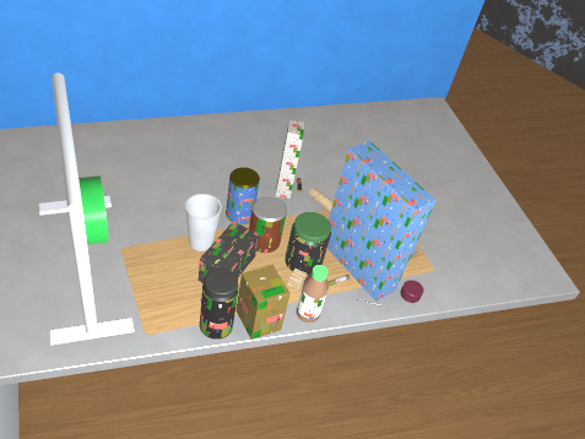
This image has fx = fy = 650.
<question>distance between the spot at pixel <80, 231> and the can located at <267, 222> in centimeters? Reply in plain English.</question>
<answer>Around 46 centimeters.</answer>
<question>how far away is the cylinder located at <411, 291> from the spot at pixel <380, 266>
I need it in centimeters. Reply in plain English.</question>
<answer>About 11 centimeters.</answer>
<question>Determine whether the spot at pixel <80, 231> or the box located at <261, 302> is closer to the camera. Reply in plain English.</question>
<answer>It looks like the spot at pixel <80, 231> is nearer.</answer>
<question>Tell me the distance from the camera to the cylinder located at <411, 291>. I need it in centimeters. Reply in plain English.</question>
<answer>About 140 centimeters.</answer>
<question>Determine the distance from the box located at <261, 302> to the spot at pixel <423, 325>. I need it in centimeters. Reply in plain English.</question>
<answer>About 115 centimeters, straight-line.</answer>
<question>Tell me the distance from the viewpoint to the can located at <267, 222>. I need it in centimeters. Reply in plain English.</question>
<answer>Estimated at 137 centimeters.</answer>
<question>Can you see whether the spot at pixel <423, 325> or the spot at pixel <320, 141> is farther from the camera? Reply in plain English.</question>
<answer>The farther one is the spot at pixel <423, 325>.</answer>
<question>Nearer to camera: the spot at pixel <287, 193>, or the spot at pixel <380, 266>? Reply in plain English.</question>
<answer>The closer one is the spot at pixel <380, 266>.</answer>
